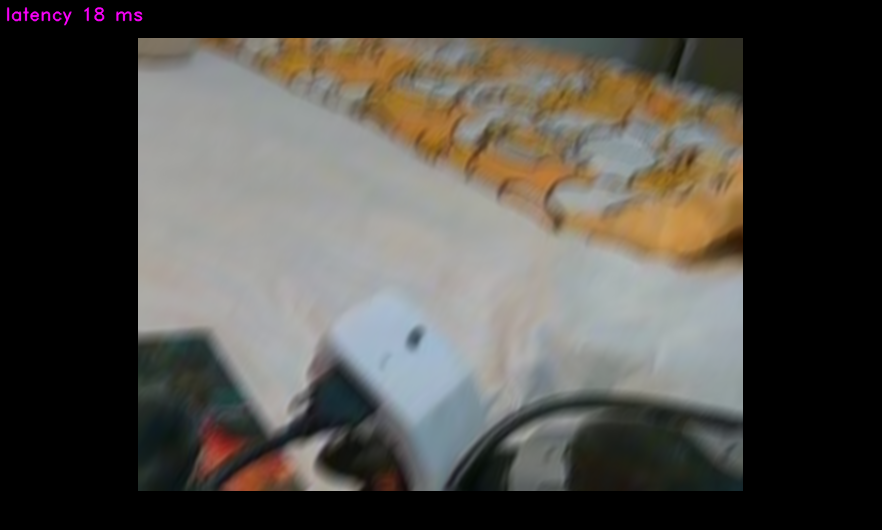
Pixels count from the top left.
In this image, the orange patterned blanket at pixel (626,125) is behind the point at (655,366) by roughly 65.7 centimeters.
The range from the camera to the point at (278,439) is 27.3 centimeters.
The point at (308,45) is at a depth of 150.5 centimeters.
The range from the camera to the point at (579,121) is 129.0 centimeters.
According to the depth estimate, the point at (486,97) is 135.3 centimeters from the camera.
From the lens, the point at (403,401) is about 27.2 centimeters away.
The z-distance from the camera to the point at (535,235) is 85.0 centimeters.
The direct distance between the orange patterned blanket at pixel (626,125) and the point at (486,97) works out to 22.3 centimeters.
